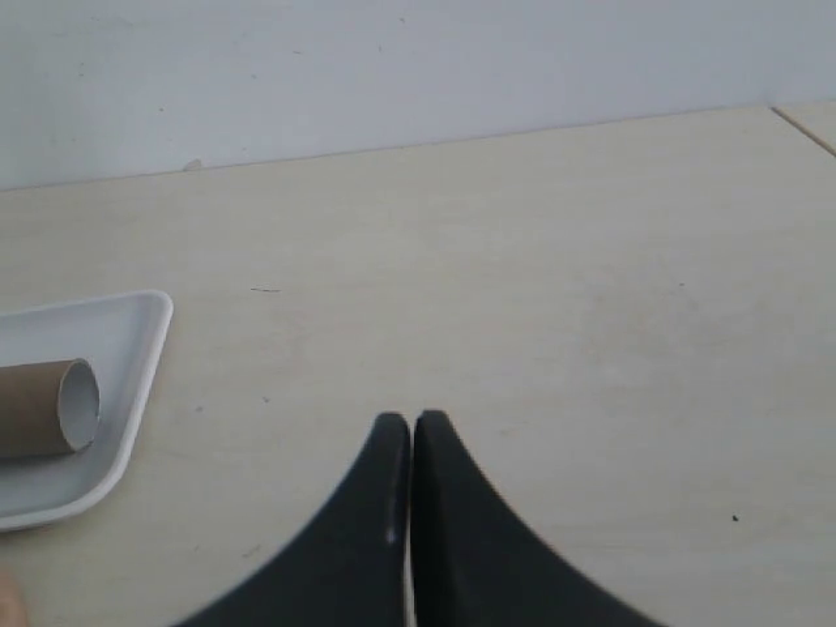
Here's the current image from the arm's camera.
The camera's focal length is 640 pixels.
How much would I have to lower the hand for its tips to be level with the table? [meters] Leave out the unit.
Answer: 0.169
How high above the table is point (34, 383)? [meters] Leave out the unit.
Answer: 0.054
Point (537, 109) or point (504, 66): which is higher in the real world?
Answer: point (504, 66)
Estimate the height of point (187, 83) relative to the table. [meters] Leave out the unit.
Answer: 0.088
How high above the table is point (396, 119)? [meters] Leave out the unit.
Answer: 0.029
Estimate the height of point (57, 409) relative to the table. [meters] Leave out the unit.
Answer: 0.045
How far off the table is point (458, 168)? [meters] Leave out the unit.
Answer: 0.000
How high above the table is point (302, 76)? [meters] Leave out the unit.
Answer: 0.082
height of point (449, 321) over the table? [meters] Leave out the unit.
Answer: 0.000
